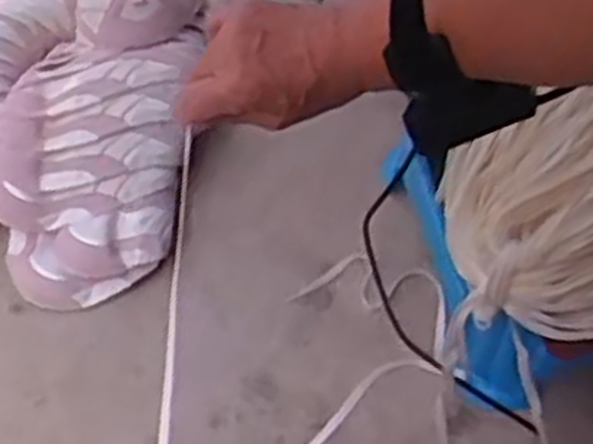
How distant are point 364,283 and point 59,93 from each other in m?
0.370

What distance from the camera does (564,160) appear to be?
2.217 feet

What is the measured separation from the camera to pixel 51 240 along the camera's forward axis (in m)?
1.017

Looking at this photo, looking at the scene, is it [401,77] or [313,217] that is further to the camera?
[313,217]

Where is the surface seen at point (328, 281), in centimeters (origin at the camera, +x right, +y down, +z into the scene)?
(3.3, 6.1, 102.7)

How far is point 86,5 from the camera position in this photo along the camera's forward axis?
1038mm

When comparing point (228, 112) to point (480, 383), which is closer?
point (228, 112)

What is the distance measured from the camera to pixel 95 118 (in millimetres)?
995

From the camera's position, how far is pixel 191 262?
1.019 m

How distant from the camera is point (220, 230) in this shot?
103.2 cm

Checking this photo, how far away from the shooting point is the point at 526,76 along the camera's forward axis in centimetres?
48.0

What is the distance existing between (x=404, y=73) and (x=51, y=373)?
566 millimetres

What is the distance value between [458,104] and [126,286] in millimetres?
561

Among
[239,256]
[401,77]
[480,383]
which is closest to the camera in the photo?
[401,77]

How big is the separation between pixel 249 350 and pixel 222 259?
0.327 ft

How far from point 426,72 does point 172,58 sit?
57.2 centimetres

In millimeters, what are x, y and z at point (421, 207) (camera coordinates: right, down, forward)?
(123, -15, 984)

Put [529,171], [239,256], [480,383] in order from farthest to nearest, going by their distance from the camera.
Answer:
[239,256]
[480,383]
[529,171]

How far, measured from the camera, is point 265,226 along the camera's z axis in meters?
1.041

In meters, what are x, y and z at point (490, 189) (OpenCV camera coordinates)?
(0.135, -0.023, 0.701)

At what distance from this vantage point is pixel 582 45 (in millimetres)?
450

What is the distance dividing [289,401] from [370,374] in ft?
0.270

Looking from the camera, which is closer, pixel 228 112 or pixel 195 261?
pixel 228 112
